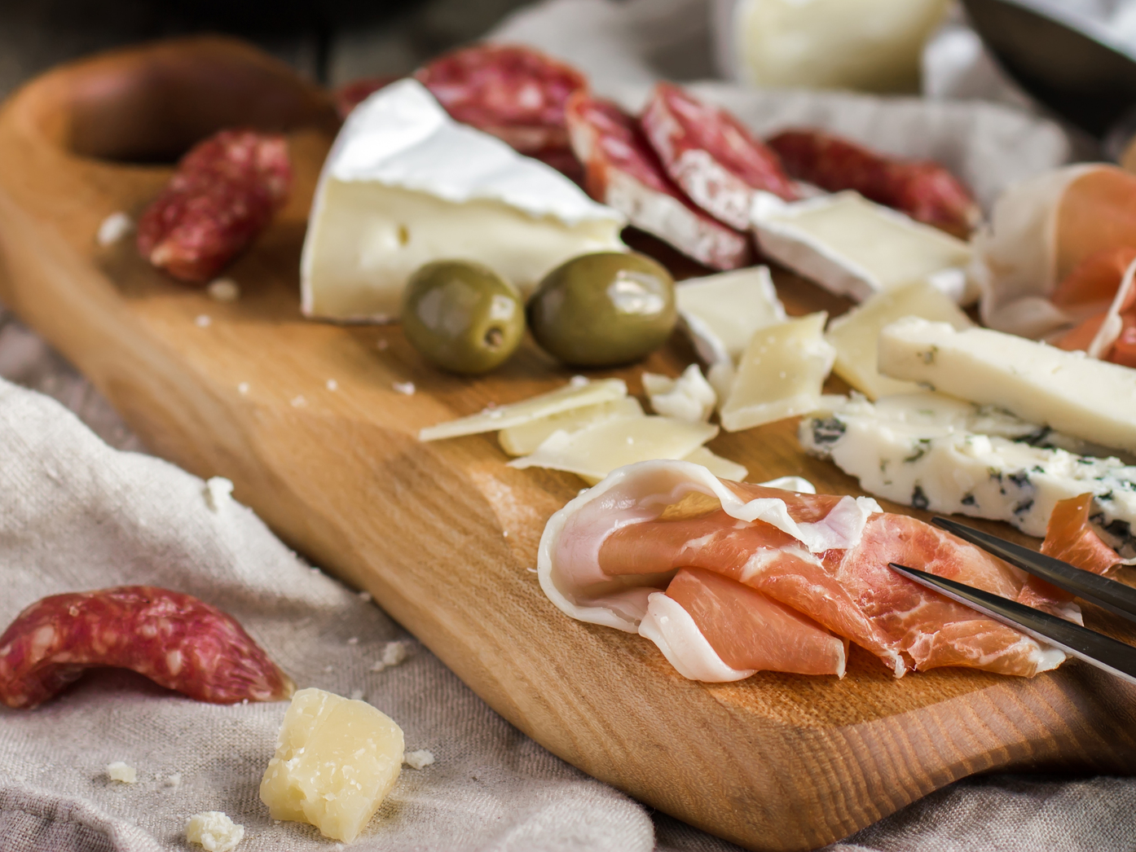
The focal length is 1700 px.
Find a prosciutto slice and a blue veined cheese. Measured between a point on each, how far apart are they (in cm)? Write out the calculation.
Prosciutto slice: pixel (783, 572), depth ≈ 24.7 cm
Blue veined cheese: pixel (1121, 492), depth ≈ 26.6 cm
Gap in the image plane ≈ 5.6 cm
Depth gap = 26.6 - 24.7 = 1.9 cm
Total distance = √(gap in the image plane² + depth gap²) = √(5.6² + 1.9²) = 5.9 cm
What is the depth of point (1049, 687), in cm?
24.8
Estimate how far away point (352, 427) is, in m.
0.303
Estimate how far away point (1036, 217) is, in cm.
33.8
